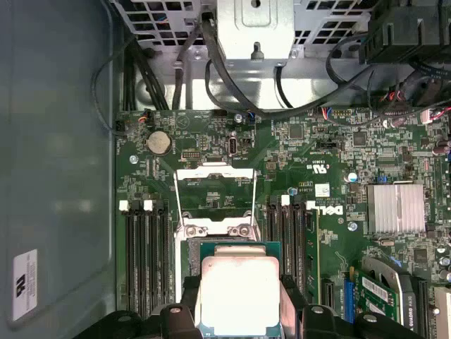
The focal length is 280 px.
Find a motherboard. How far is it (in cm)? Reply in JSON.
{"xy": [348, 198], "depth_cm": 25.1}
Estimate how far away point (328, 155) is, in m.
0.253
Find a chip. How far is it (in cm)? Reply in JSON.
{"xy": [359, 135], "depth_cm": 25.4}
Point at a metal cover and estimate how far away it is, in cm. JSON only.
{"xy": [395, 205], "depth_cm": 24.5}
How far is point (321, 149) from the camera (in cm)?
25.3
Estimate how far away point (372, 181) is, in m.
0.252
